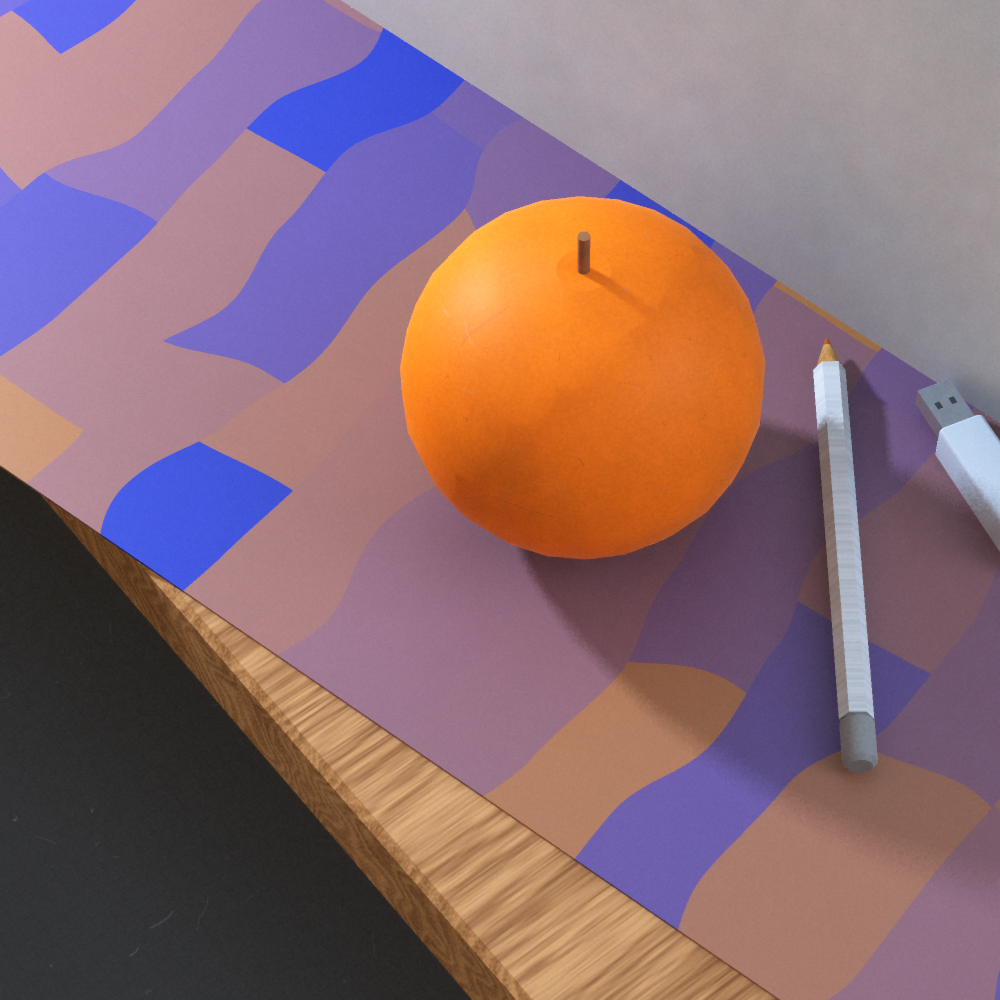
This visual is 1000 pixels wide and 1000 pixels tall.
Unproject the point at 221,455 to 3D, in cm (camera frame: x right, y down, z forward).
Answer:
(-6.2, -1.0, 60.1)

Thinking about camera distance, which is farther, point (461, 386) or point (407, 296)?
point (407, 296)

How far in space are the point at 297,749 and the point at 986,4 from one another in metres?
0.203

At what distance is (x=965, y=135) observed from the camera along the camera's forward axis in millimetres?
546

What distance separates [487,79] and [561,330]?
144 mm

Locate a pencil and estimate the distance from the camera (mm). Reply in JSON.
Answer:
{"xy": [844, 565], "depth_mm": 573}

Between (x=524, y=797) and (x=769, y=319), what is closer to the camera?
(x=524, y=797)

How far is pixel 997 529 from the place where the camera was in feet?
1.896

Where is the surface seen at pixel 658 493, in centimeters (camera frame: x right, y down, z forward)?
(3.2, -0.1, 54.2)

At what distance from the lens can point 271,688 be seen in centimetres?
56.7

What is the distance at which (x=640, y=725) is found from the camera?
0.559 m

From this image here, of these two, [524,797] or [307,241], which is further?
[307,241]

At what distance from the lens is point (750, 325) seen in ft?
1.815

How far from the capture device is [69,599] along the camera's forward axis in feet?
5.205

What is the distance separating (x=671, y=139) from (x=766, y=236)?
3.1 centimetres

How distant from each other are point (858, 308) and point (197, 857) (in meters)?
0.941

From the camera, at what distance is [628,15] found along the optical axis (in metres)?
0.600

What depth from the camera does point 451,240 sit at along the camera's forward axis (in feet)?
2.085
